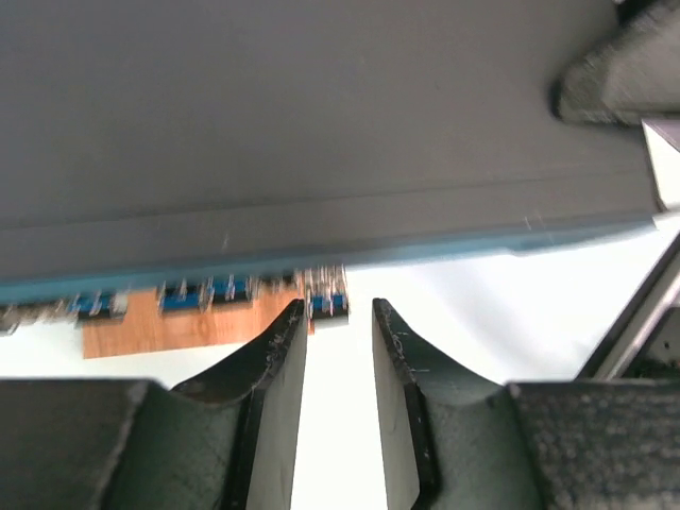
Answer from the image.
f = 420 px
Pixel x=427, y=106 vs pixel x=537, y=282: is the first one farther from the camera? Yes or no?
No
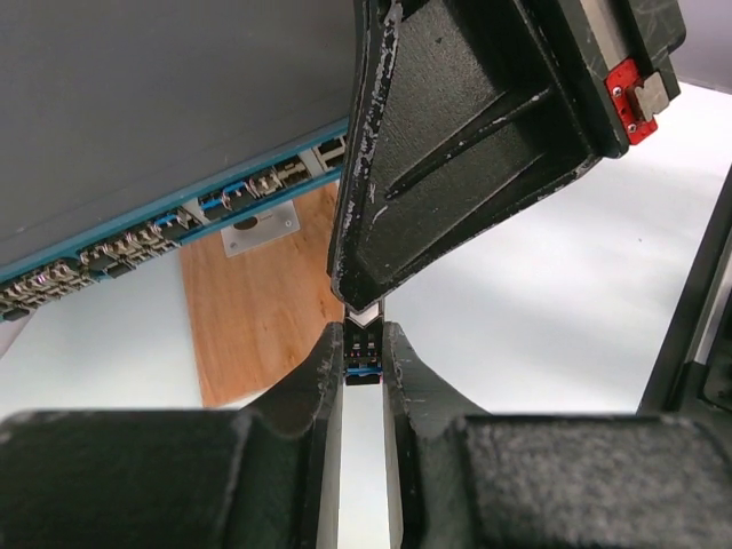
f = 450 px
Pixel x=5, y=345 vs pixel x=482, y=56: is the first one farther from the camera? Yes or no?
Yes
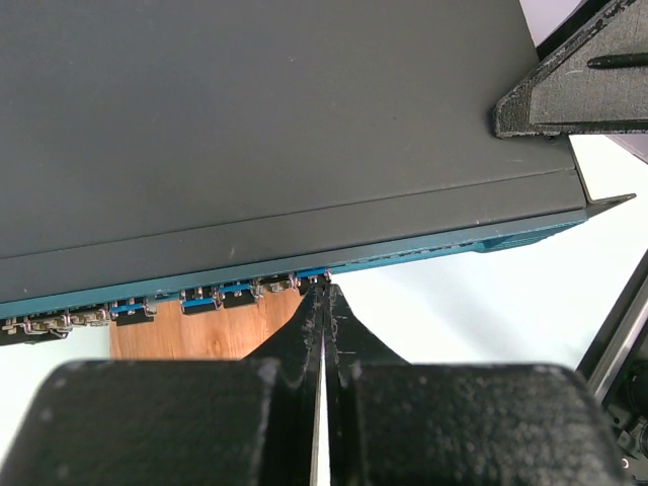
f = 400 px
Pixel x=242, y=206 vs pixel x=19, y=358: is the first one farther from the camera? Yes or no?
No
